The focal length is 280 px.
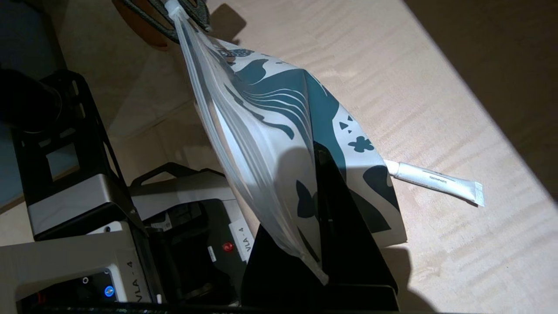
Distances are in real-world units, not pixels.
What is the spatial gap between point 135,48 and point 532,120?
4.704 feet

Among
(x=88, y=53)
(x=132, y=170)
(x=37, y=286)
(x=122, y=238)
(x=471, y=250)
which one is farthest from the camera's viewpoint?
(x=88, y=53)

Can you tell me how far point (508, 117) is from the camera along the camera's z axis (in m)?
0.22

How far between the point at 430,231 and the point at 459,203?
0.099 ft

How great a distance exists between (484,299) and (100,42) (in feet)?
5.35

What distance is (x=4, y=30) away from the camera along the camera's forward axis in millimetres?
1095

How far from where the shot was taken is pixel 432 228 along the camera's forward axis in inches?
8.27

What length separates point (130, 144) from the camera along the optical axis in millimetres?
1175

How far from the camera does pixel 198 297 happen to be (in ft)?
2.57

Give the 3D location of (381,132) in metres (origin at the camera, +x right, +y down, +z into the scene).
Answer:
(0.081, -0.021, 0.230)

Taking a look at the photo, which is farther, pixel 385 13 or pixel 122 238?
pixel 122 238

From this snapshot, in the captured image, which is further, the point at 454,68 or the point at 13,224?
the point at 13,224

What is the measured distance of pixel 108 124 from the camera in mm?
1220

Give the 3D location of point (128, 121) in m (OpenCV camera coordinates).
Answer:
(-0.664, -0.158, 1.197)

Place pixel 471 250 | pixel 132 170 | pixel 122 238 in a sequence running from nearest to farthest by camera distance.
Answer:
1. pixel 471 250
2. pixel 122 238
3. pixel 132 170

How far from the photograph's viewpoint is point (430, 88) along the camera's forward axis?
0.23m

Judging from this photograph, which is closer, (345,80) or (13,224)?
(345,80)

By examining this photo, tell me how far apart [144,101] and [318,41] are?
1142mm

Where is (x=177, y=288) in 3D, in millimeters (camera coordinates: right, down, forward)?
(-204, 253, 539)

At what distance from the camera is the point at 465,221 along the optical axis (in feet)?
0.68

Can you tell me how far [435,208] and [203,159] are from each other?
38.53 inches

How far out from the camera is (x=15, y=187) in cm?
116.4

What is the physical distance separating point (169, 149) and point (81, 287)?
72.9 cm
